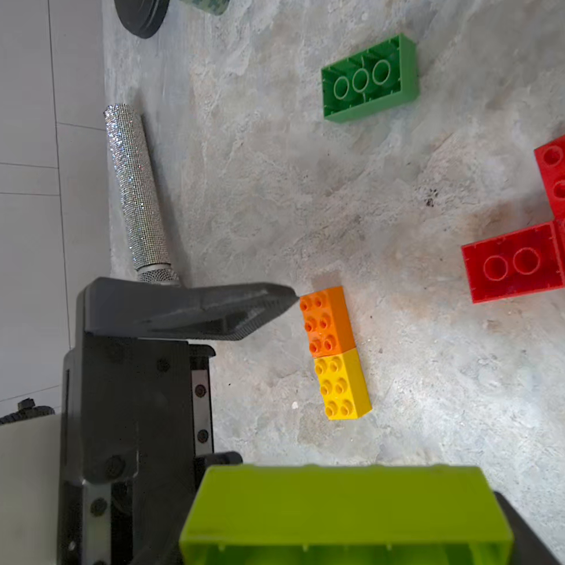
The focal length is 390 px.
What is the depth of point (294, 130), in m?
0.334
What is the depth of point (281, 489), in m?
0.077
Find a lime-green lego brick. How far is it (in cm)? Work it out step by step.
Position in the image: (341, 527)
Edges: (180, 539), (513, 539)
Size in pixels = 513 - 180 = 333 px
Real size ≈ 5.9 cm
Depth = focal length * real size / size in pixels = 390 * 5.9 / 333 = 6.9 cm
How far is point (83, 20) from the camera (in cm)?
55.4
